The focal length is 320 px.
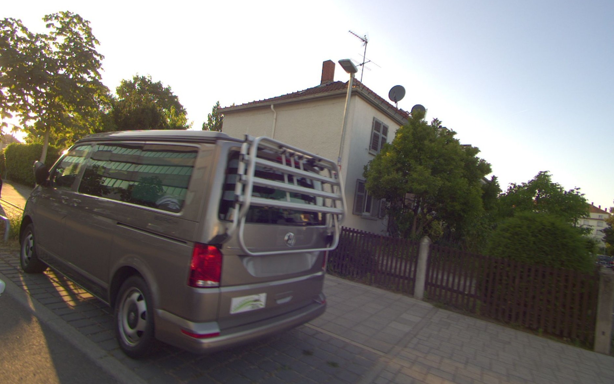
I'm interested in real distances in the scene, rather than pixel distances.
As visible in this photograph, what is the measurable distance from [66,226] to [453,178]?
9499 mm

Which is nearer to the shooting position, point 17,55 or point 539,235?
point 539,235

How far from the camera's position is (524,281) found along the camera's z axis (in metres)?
5.34

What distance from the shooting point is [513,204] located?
65.8 ft

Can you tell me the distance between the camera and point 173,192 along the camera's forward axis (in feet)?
8.49

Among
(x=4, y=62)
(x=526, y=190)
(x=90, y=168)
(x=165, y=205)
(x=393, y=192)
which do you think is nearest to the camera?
(x=165, y=205)

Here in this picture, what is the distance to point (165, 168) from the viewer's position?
2.81m

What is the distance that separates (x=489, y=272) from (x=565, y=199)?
17001mm

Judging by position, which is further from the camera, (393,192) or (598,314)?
(393,192)

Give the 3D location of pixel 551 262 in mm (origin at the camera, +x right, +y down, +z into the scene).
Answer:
(3934, 1094, 5149)

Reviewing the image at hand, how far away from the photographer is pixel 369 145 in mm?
13353

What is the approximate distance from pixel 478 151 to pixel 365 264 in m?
6.24

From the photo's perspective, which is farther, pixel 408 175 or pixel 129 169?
pixel 408 175

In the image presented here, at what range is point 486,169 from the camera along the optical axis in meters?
10.3

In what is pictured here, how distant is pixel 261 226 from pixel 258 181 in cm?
38

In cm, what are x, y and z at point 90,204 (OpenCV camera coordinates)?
(-226, 13, 339)

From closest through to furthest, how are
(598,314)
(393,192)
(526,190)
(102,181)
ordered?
1. (102,181)
2. (598,314)
3. (393,192)
4. (526,190)

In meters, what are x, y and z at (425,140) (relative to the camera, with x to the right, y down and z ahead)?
(3.77, -1.56, 10.30)

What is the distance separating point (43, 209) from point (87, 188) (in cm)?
130

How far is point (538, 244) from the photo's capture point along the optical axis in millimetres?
5330

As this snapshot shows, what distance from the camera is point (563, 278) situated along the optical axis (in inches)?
199

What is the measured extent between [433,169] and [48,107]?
1041 cm

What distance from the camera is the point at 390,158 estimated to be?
32.5 feet
